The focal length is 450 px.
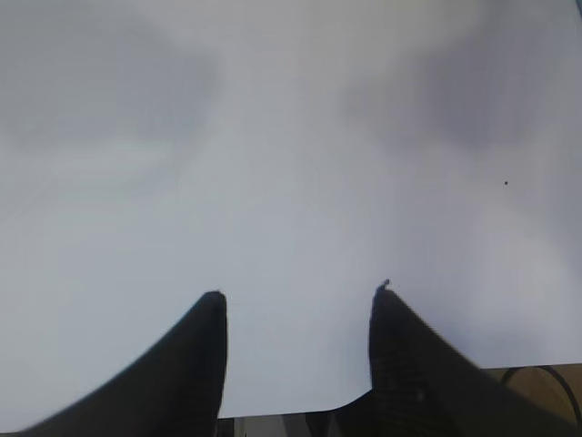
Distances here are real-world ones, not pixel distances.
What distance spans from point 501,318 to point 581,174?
4.57 inches

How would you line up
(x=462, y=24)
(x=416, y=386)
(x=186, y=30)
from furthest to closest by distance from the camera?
(x=462, y=24) → (x=186, y=30) → (x=416, y=386)

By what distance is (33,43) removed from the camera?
250 millimetres

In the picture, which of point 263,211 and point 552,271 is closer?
point 263,211

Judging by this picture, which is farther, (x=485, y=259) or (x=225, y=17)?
(x=485, y=259)

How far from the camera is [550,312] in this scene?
0.33 metres

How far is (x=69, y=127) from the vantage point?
260 millimetres

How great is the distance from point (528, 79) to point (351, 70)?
12.2 cm

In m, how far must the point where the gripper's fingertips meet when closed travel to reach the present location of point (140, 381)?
0.05

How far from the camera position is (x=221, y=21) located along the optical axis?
26.4 centimetres

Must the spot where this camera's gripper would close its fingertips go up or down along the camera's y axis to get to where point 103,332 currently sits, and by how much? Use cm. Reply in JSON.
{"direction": "down", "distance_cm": 4.9}

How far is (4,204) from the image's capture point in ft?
0.85

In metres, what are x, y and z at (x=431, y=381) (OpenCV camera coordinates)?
(0.024, 0.030, 0.077)

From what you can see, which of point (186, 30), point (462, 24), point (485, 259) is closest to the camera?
point (186, 30)

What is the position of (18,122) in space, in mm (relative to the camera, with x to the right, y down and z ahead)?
(-154, -46, 255)

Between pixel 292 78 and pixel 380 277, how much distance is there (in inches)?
5.67

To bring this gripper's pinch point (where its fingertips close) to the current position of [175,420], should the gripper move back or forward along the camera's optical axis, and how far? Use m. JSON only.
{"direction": "back", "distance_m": 0.046}

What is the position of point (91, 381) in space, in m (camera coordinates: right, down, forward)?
(-0.126, 0.112, 0.285)

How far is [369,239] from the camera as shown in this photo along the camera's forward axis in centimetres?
30.1

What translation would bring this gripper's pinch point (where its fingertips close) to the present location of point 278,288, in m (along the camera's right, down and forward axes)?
(-0.010, 0.024, 0.175)

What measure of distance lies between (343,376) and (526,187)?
0.599 feet

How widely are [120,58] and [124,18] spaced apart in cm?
2.2

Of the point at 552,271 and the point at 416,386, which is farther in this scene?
the point at 552,271

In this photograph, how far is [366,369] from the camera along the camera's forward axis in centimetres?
31.5

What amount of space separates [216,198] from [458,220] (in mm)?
165

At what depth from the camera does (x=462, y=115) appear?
29.7 cm

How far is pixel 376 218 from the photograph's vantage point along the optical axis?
0.30m
